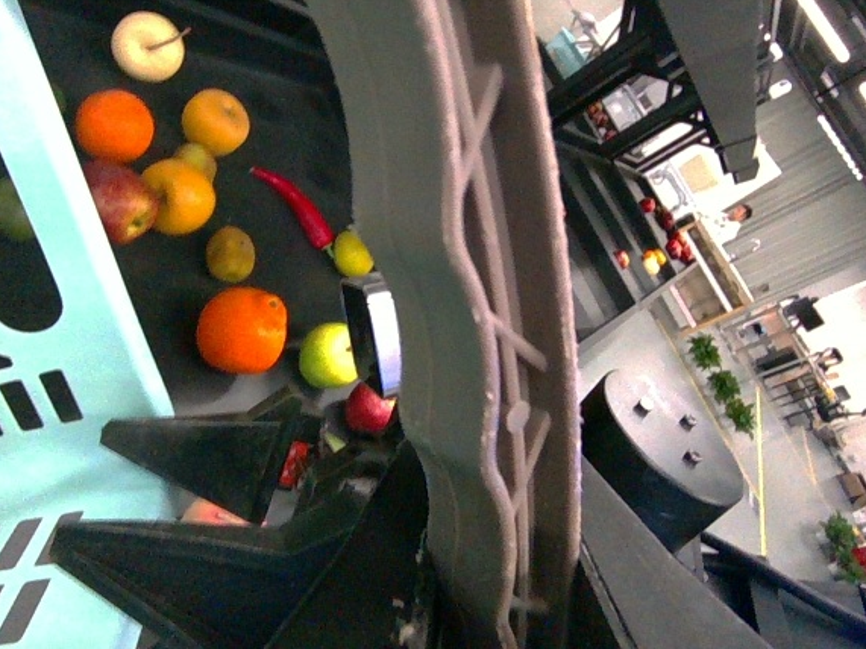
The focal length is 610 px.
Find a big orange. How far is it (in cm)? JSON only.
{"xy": [243, 323], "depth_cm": 61.2}
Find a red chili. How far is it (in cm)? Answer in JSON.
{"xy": [310, 217], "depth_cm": 86.9}
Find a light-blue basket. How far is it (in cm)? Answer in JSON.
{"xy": [75, 361], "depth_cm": 21.2}
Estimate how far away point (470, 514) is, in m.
0.063
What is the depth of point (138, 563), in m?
0.137
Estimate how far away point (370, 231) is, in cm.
6.5
